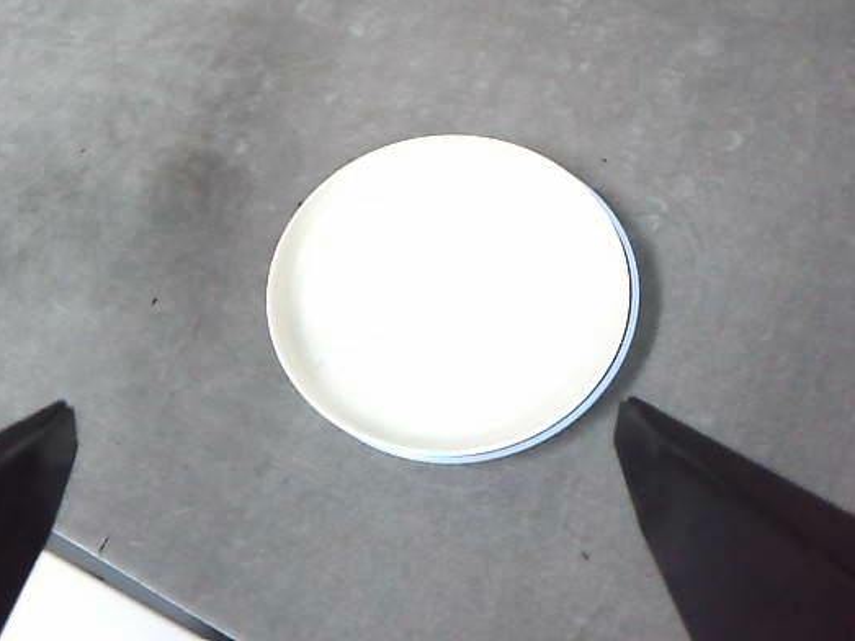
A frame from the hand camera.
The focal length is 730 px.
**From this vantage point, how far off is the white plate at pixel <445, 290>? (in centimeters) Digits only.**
44.4

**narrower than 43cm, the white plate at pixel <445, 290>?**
Yep.

